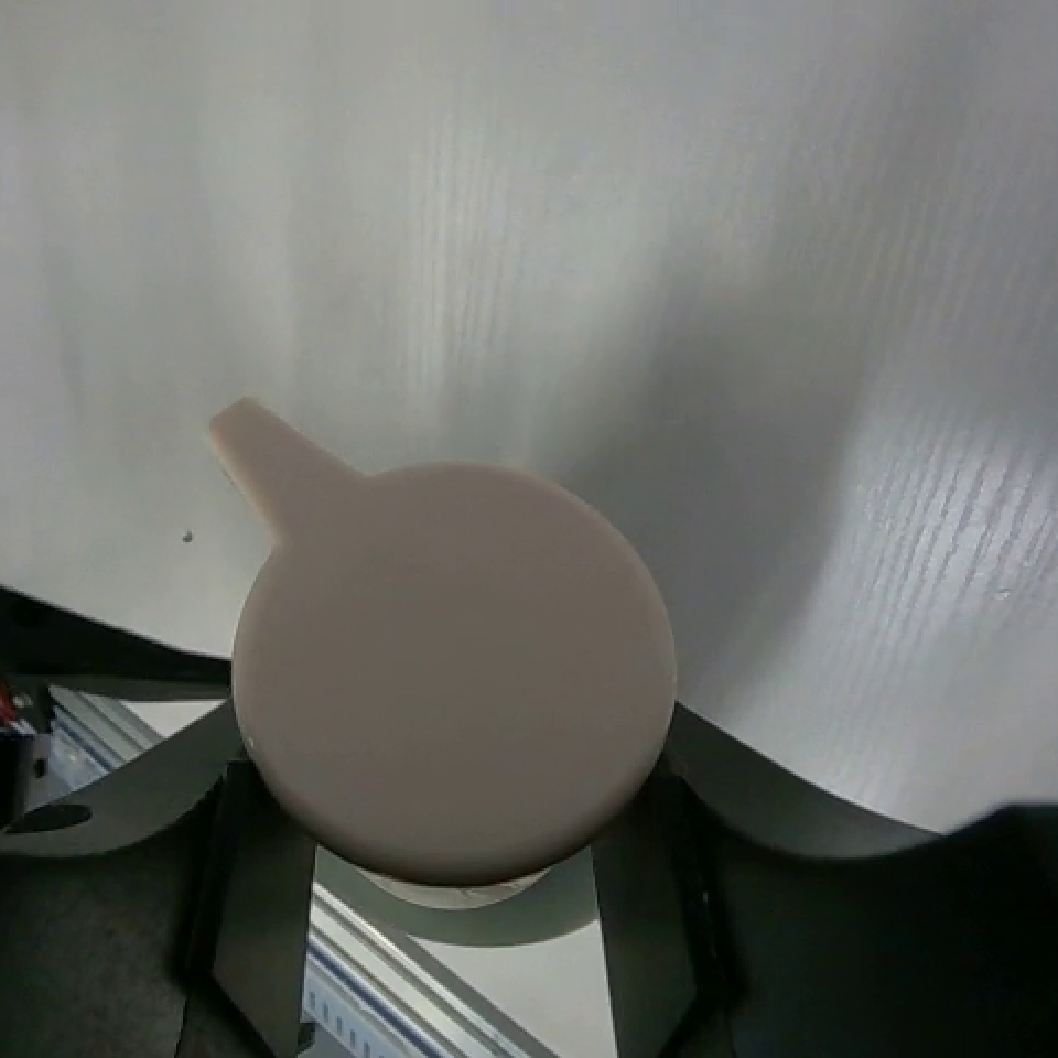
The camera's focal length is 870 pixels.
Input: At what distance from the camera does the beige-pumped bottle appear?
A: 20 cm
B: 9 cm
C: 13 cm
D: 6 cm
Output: B: 9 cm
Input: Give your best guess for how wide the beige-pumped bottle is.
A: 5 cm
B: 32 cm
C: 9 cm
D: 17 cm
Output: A: 5 cm
